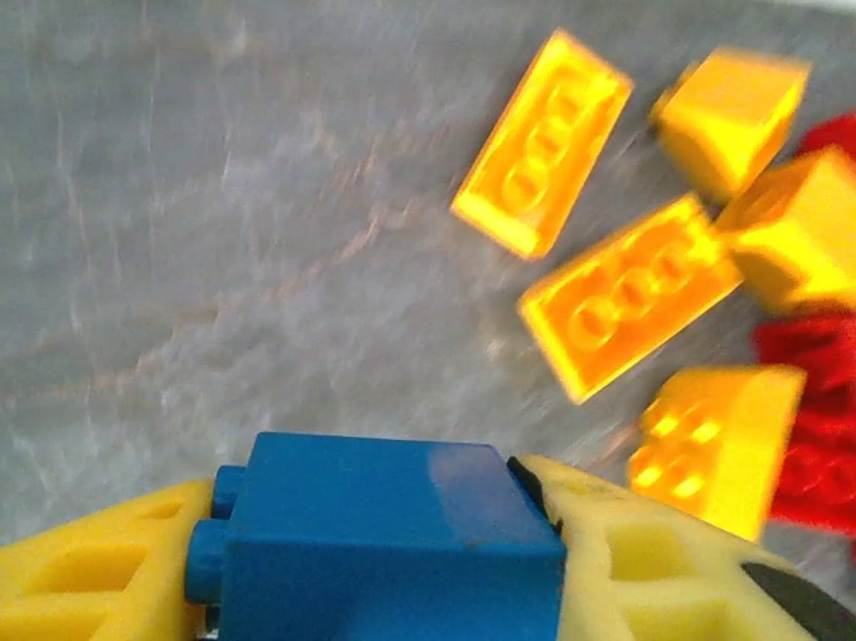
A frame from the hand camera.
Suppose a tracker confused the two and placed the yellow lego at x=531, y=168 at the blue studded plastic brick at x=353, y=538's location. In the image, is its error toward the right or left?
Left.

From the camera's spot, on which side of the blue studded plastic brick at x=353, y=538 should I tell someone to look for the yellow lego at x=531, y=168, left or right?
Right.

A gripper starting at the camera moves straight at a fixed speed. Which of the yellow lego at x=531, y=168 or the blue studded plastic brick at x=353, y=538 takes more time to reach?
The yellow lego.

